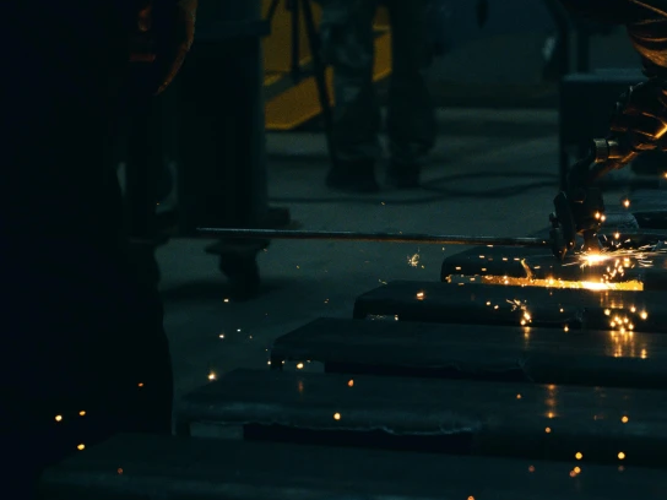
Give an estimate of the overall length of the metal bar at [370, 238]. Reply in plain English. Tip to tip, the metal bar at [370, 238] measures about 0.55 m.
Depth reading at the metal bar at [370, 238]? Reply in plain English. The metal bar at [370, 238] lies at roughly 3.31 m from the camera.
